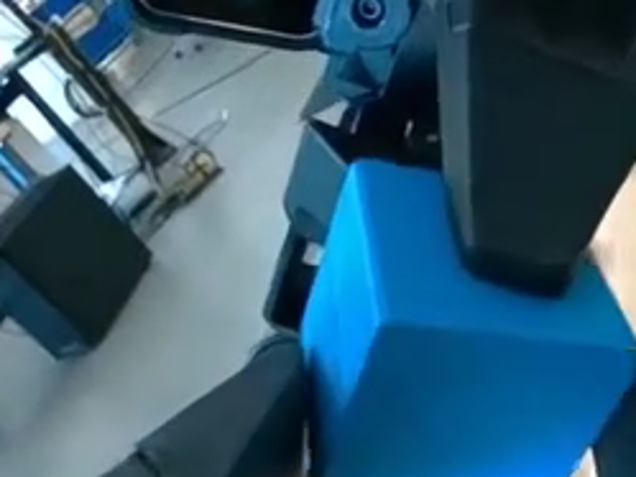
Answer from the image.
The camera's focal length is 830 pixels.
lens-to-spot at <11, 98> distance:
4.4 m
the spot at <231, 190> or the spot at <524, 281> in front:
The spot at <524, 281>
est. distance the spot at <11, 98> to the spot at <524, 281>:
4.7 m
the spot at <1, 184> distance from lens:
4.2 m
